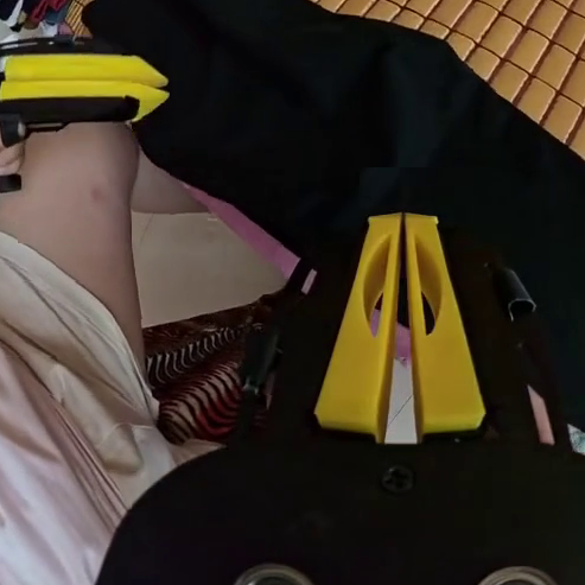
Query: How far back from the lens is the spot at <551, 55>? (Unit: inches) No need to be exact. Number only.
Result: 5
Query: Between the spot at <120, 334> and the spot at <477, 495>, how far is it? (Unit: inches) No need to be exact. Number only.
Result: 12
Query: What's the depth to the spot at <439, 142>? (Unit: inches) No need to be exact. Number only.
Result: 6
Query: Depth to the spot at <551, 201>, please. (Unit: inches) No need to be exact. Number only.
Result: 6
Query: Of the two, the spot at <477, 495> and the spot at <535, 246>, which is closest to the camera?
Result: spot at <477, 495>
Query: Distance of the spot at <120, 334> from camera < 6.5 inches?
Result: no
Query: Quick one: depth of the spot at <119, 366>? (Unit: inches) No need to be exact. Number only.
Result: 11
